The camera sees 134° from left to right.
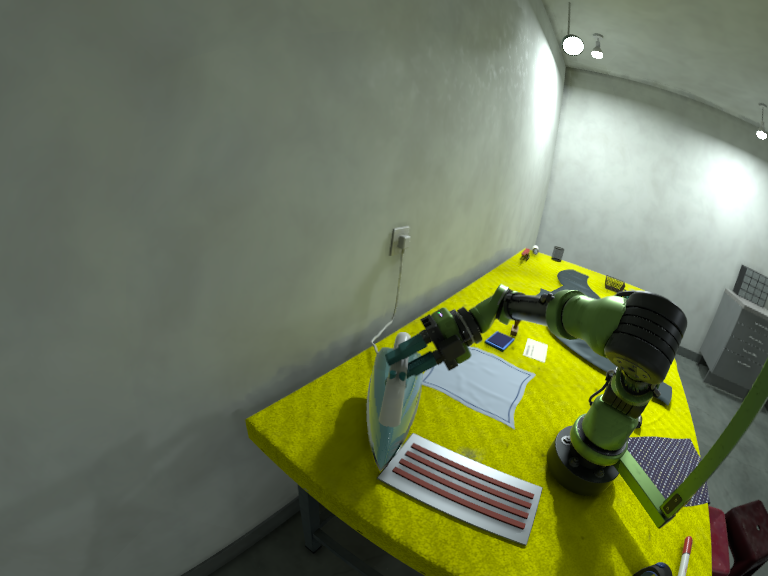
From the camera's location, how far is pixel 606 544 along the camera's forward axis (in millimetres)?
361

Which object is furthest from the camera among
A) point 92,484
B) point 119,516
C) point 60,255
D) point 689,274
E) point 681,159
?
point 689,274

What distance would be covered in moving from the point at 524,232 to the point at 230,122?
259.0 centimetres

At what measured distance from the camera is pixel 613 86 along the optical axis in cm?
229.1

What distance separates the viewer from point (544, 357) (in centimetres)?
94.8

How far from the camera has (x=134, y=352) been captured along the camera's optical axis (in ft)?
1.416

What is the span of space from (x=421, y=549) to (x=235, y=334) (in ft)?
1.702

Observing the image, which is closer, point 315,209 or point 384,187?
point 315,209

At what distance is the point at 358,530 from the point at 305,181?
2.181 feet

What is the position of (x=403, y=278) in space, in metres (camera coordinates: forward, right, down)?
(1.100, 0.065, -0.032)

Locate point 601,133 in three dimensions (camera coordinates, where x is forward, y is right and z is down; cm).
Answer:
(253.9, 218.6, -155.3)

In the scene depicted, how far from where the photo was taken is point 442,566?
0.361 metres

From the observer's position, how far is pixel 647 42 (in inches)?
53.84

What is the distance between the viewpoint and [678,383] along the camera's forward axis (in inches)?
32.67

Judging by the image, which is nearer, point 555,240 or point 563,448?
point 563,448

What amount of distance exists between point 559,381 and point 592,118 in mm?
3072

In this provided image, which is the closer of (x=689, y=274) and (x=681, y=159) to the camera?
(x=681, y=159)

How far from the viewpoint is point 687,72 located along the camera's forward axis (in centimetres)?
142.8

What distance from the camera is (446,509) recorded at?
457 millimetres

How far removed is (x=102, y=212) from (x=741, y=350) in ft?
12.954

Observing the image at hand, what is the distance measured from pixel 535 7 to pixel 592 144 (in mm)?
1725

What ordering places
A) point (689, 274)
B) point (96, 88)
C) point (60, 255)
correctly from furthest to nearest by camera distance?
point (689, 274) > point (60, 255) > point (96, 88)

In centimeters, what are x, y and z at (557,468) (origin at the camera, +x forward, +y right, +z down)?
(51.7, 34.2, 35.6)
